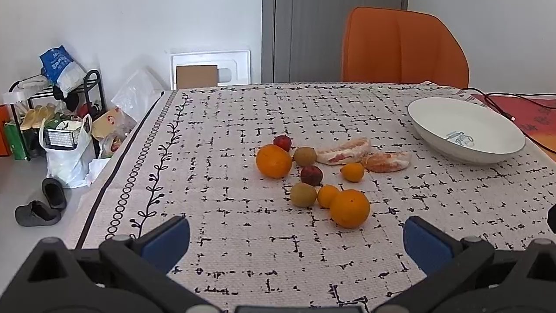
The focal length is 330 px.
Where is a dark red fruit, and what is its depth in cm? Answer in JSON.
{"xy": [310, 174], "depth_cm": 36.7}
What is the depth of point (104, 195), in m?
0.32
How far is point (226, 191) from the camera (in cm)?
35.3
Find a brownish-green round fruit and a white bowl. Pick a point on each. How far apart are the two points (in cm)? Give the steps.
Brownish-green round fruit: at (302, 196), depth ≈ 33.0 cm
White bowl: at (469, 132), depth ≈ 50.3 cm
Gap across the image ≈ 29.8 cm
Depth gap = 50.3 − 33.0 = 17.3 cm
Straight-line distance = √(gap across the image² + depth gap²) = √(29.8² + 17.3²) = 34.5 cm
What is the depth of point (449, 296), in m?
0.06
